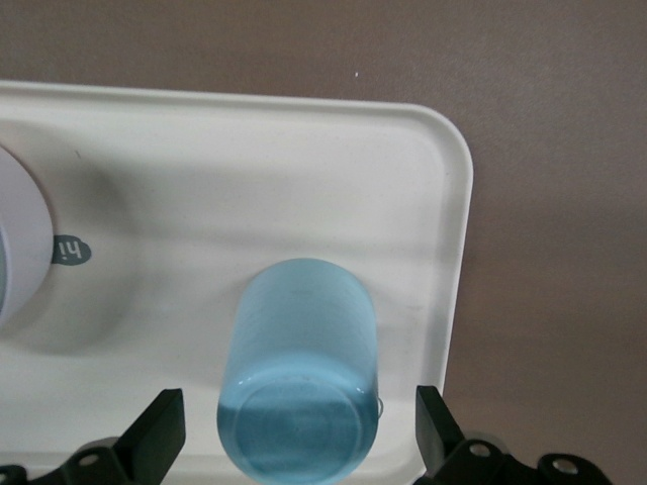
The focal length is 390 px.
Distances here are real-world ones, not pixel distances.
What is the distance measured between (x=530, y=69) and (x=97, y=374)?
0.273 metres

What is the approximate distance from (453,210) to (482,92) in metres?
0.058

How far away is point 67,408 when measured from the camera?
0.219 metres

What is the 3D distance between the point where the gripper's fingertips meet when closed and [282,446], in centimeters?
3.6

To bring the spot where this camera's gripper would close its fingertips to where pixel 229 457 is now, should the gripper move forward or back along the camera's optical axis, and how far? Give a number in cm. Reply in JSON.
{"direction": "back", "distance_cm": 3.2}

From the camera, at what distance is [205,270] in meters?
0.202

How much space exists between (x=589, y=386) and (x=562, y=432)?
34mm

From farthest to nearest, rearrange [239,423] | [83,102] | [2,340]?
1. [2,340]
2. [83,102]
3. [239,423]

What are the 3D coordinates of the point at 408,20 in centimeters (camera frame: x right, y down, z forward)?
(3.8, -10.3, 17.7)

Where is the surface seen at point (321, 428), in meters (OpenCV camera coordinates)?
(-0.002, 0.060, 0.128)

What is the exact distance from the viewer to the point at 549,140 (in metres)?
0.193

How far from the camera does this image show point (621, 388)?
0.757ft

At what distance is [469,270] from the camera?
0.209 metres

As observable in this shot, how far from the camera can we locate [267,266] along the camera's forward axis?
20.3 centimetres

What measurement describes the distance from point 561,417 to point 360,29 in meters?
0.245

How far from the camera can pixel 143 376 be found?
0.708 feet

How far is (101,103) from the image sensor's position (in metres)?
0.180

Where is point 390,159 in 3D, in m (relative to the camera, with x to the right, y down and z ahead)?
(0.031, -0.043, 0.191)

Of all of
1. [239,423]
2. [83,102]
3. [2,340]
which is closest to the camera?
[239,423]

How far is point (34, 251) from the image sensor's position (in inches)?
6.61

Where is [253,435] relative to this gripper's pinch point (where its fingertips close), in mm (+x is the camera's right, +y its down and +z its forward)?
(-14, 0, -37)

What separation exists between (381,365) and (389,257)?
0.063 metres

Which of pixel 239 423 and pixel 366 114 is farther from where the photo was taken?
pixel 366 114

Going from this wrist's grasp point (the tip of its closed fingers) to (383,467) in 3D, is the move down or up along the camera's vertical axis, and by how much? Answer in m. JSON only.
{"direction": "down", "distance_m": 0.071}

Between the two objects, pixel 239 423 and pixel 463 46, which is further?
pixel 463 46

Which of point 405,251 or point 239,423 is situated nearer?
point 239,423
